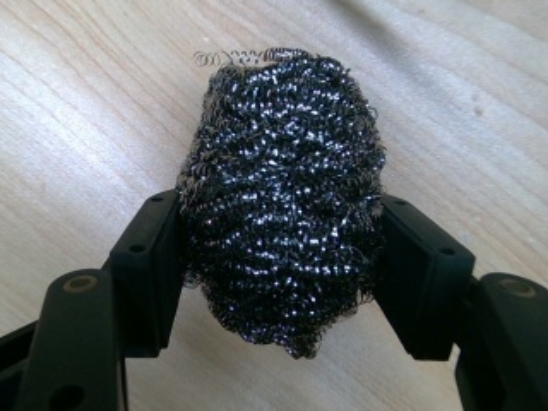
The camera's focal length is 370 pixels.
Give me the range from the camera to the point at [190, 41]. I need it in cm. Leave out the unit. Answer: 11.3
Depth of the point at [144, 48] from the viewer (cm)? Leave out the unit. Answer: 11.2
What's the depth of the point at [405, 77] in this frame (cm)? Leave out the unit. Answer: 11.9
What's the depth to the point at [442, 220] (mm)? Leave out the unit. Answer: 128
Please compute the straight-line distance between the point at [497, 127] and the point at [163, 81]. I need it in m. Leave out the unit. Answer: 0.107
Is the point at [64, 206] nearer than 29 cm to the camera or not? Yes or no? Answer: yes
